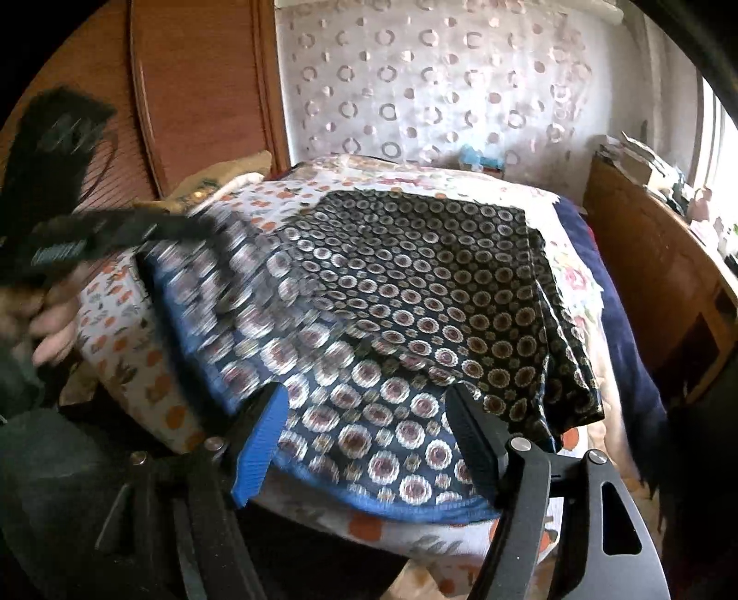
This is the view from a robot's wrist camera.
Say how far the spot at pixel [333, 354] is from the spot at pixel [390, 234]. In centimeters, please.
18.1cm.
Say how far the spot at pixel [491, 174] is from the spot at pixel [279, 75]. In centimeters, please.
184.3cm.
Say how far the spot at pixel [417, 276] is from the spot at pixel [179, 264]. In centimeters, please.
21.2cm.
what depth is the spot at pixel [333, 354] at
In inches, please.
7.6in.
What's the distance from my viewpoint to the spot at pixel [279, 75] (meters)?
1.621m.
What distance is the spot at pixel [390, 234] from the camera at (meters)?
0.322m.
